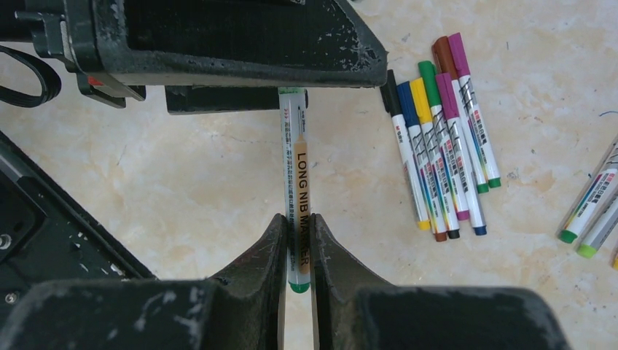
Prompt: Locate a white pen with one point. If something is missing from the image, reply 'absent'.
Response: (295, 160)

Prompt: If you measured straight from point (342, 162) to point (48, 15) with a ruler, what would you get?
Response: ~22.1 centimeters

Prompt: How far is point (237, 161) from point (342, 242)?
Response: ~11.7 centimeters

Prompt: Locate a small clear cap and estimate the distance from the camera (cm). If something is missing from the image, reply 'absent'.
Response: absent

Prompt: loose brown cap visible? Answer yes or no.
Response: no

